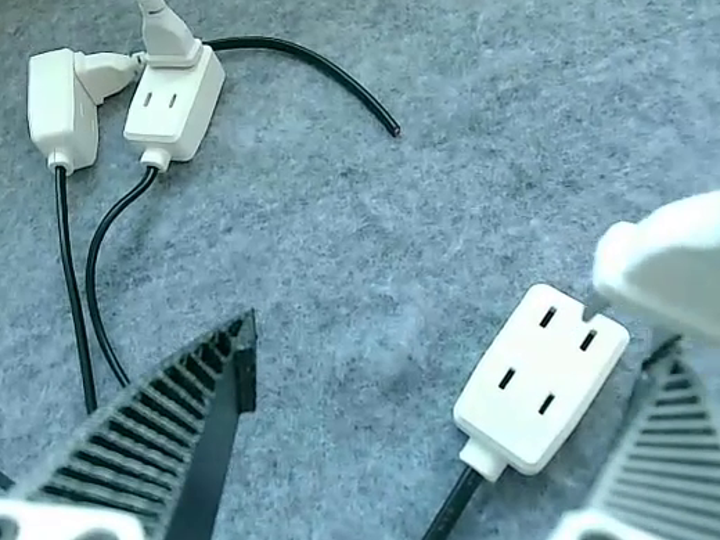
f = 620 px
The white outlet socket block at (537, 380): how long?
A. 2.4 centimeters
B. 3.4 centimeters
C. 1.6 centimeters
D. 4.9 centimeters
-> D
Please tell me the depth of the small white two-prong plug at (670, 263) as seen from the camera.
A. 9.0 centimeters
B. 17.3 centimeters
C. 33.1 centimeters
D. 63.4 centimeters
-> A
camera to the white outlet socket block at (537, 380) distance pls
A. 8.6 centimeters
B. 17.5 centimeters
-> B
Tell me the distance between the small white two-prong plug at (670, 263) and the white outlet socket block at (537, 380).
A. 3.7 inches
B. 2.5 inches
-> A
